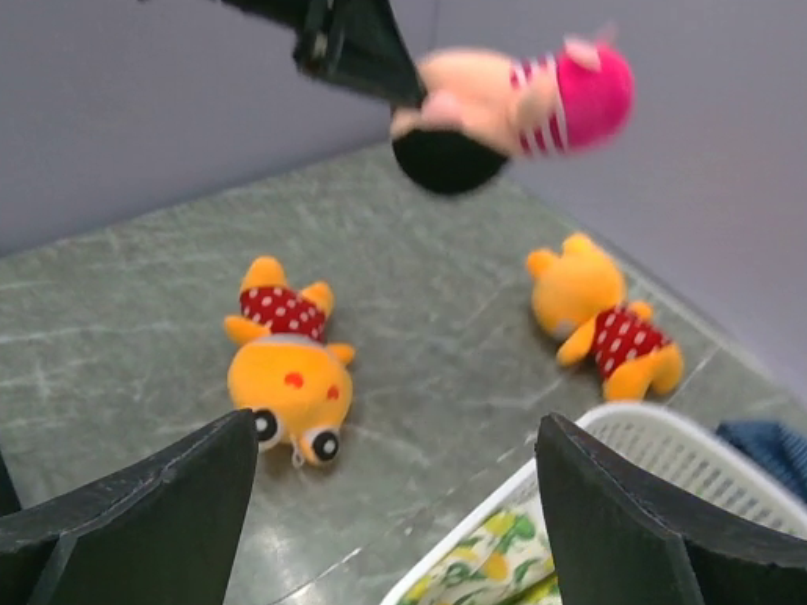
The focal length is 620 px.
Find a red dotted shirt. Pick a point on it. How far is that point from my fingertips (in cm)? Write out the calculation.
Where the fingertips would meet: at (392, 426), depth ~ 14.9 cm
Red dotted shirt: at (279, 309), depth ~ 59.0 cm
Forward = object depth - fingertip depth = 59.0 - 14.9 = 44.1 cm
Right of the fingertips ~ -12.4 cm
Down from the fingertips ~ -5.7 cm
Total distance = sqrt(forward**2 + right**2 + down**2) = sqrt(44.1**2 + (-12.4)**2 + (-5.7)**2) = 46.2 cm
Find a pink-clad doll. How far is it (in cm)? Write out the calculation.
Position in the image: (494, 108)
Edges: (392, 143), (625, 60)
Size in the image = sqrt((625 - 392)**2 + (143 - 60)**2) = 247 px
Actual size ~ 17.0 cm
Depth = focal length * actual size / size in the image = 620 * 17.0 / 247 = 42.7 cm
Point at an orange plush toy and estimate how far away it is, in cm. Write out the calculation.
Position in the image: (582, 309)
Edges: (543, 250), (646, 392)
Size in the image = sqrt((646 - 543)**2 + (392 - 250)**2) = 175 px
Actual size ~ 18.8 cm
Depth = focal length * actual size / size in the image = 620 * 18.8 / 175 = 66.6 cm
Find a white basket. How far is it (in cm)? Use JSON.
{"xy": [658, 439], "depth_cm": 53.7}
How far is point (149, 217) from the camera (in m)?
0.754
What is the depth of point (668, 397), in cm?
66.1
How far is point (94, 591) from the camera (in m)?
0.076
